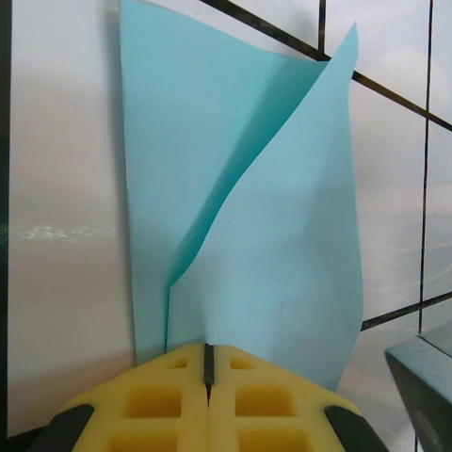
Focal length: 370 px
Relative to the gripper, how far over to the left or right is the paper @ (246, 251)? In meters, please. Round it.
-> Right 0.01 meters.
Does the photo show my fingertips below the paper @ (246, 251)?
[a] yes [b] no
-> a
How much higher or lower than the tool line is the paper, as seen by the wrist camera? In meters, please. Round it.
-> Up 0.02 meters.
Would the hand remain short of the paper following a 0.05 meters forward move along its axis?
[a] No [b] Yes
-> a
